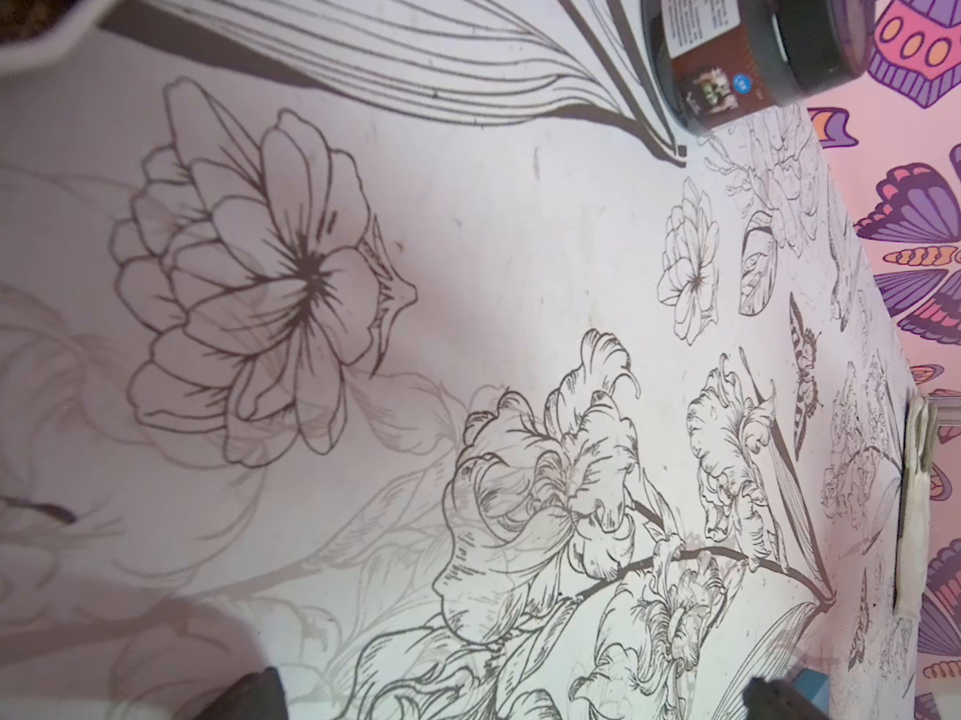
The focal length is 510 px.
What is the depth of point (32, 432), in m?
0.072
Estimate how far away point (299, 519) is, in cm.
9.9
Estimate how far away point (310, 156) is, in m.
0.099
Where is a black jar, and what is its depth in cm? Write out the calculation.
Position in the image: (754, 41)
Edge pixels: (650, 54), (869, 54)
Span in the image = 869 - 650 = 219 px
Real span: about 7.4 cm
Depth = focal length * real span / span in the image = 510 * 7.4 / 219 = 17.2 cm
